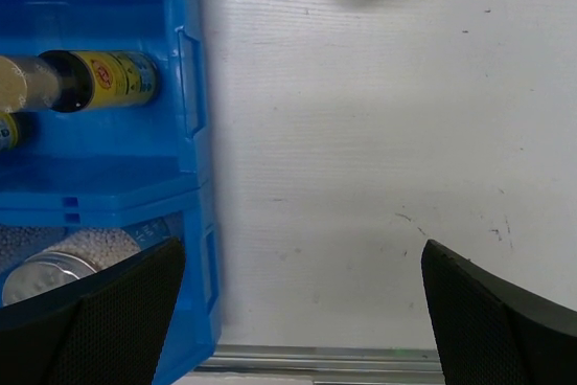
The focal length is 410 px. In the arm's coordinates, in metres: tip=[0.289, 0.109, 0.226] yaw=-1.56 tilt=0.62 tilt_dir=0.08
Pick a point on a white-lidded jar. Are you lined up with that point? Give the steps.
White-lidded jar: pixel (90, 250)
Going straight down, the gripper lands at: (324, 153)
Offset right in the image ≈ -0.138 m
Offset up in the image ≈ -0.042 m
Image right, in the arm's axes = (cos(yaw), sin(yaw)) = (cos(-1.56), sin(-1.56)) = (0.011, -1.000)
Image up, in the arm's axes = (-sin(yaw), cos(yaw)) = (1.000, 0.011)
Move = offset right × image right + offset up × image up = -0.138 × (0.011, -1.000) + (-0.042) × (1.000, 0.011) = (-0.044, 0.138) m
Target = tip + move = (0.289, 0.109) + (-0.044, 0.138) = (0.245, 0.247) m
Length of the move = √((-0.044)² + 0.138²) = 0.145 m
Lined up (within 0.02 m)? 0.145 ≥ 0.02, so no
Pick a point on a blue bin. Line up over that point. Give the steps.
Blue bin: pixel (108, 166)
Going straight down, the gripper lands at: (324, 153)
Offset right in the image ≈ -0.174 m
Offset up in the image ≈ -0.007 m
Image right, in the arm's axes = (cos(yaw), sin(yaw)) = (cos(-1.56), sin(-1.56)) = (0.011, -1.000)
Image up, in the arm's axes = (-sin(yaw), cos(yaw)) = (1.000, 0.011)
Move = offset right × image right + offset up × image up = -0.174 × (0.011, -1.000) + (-0.007) × (1.000, 0.011) = (-0.009, 0.174) m
Target = tip + move = (0.289, 0.109) + (-0.009, 0.174) = (0.280, 0.283) m
Length of the move = √((-0.009)² + 0.174²) = 0.174 m
Lined up before the move (within 0.02 m)? 0.174 ≥ 0.02, so no
